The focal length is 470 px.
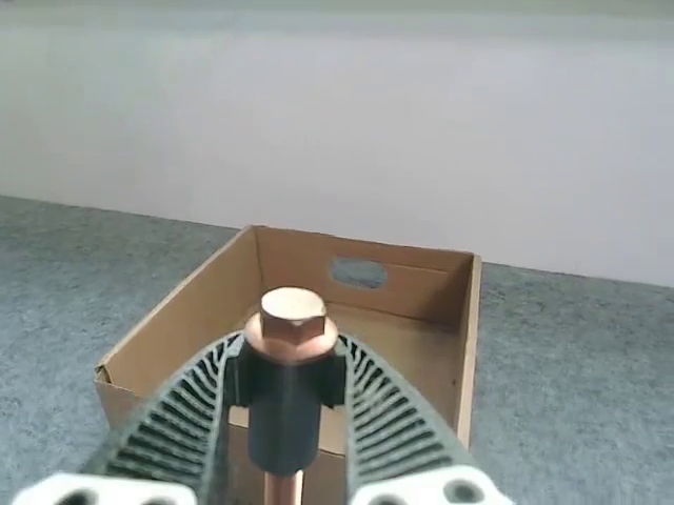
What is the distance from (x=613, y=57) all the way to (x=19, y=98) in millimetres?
588

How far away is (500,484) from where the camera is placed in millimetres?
259

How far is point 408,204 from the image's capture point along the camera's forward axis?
467 millimetres

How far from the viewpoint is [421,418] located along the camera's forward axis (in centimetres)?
9.1

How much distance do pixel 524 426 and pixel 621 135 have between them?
0.839 feet

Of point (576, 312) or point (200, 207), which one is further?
point (200, 207)

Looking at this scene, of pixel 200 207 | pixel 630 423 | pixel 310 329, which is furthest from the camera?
pixel 200 207

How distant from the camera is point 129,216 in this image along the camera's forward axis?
0.586m

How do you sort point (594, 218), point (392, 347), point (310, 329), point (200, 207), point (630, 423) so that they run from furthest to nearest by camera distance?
point (200, 207) > point (594, 218) > point (392, 347) > point (630, 423) > point (310, 329)

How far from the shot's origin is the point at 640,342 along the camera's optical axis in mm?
376

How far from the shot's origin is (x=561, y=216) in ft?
1.434

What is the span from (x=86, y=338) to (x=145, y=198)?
214 mm

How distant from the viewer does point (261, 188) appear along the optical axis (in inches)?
19.71

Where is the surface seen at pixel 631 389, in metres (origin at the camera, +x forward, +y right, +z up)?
(0.327, 0.197, -0.094)

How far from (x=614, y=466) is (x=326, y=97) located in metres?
0.357

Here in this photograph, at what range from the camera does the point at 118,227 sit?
1.833 ft

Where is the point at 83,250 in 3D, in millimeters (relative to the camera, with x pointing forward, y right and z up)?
(508, -277, 2)

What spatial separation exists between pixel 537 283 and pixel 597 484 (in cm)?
21.7

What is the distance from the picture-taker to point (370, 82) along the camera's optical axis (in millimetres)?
423

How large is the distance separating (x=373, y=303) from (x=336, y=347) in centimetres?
28.0

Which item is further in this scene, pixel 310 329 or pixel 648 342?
pixel 648 342

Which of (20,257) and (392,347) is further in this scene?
(20,257)

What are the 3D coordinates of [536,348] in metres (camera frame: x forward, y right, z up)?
(0.365, 0.147, -0.073)
